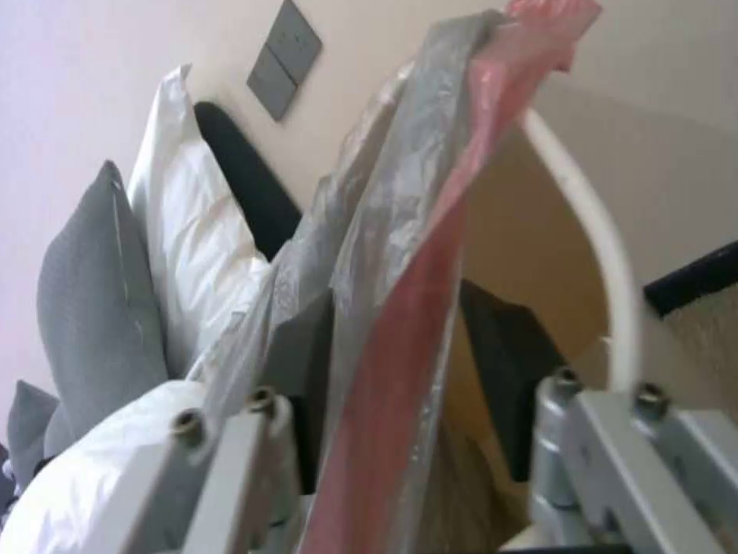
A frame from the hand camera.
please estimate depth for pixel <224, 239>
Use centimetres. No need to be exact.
77
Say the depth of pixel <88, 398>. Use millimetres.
648
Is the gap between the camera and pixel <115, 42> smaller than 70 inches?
yes
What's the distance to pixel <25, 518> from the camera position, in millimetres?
412
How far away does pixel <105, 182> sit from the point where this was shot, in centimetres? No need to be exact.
72
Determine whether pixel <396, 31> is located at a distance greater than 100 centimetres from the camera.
no
